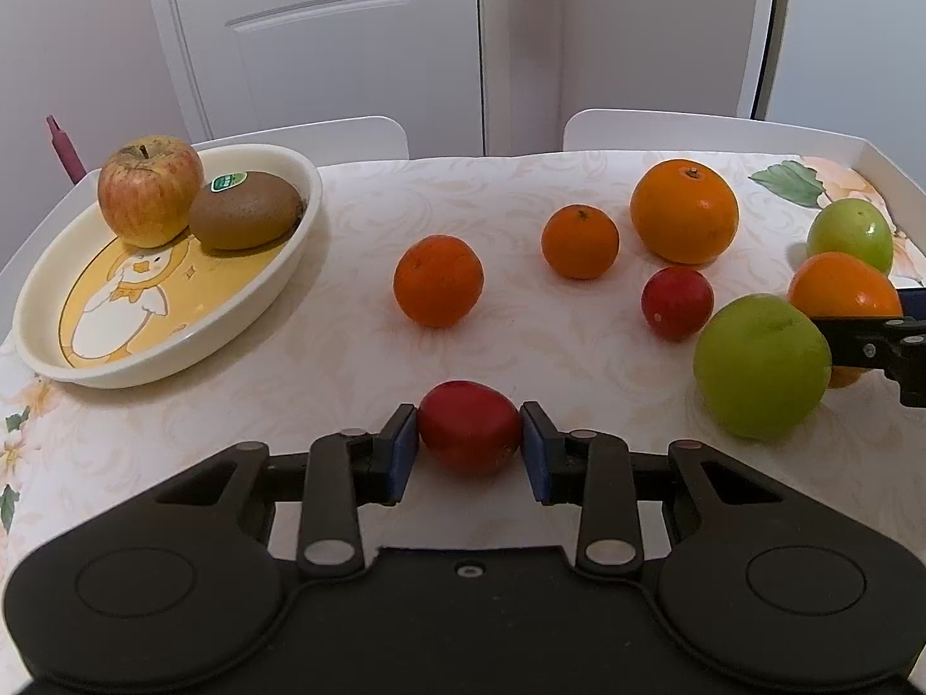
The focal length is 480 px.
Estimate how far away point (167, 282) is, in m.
0.23
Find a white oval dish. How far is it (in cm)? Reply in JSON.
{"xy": [202, 338], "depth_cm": 16.9}
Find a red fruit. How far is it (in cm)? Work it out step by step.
Location: (471, 428)
Endpoints: (432, 389), (506, 463)
Size in the image = √((506 − 432)² + (463 − 389)²) = 105 px
Real size ≈ 3.3 cm
Depth = focal length × real size / size in the image = 480 × 3.3 / 105 = 15.1 cm
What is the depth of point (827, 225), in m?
0.20
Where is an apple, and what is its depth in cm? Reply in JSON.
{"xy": [149, 183], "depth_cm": 21.4}
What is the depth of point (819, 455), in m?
0.15
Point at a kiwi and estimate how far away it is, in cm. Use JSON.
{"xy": [237, 211], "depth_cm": 22.0}
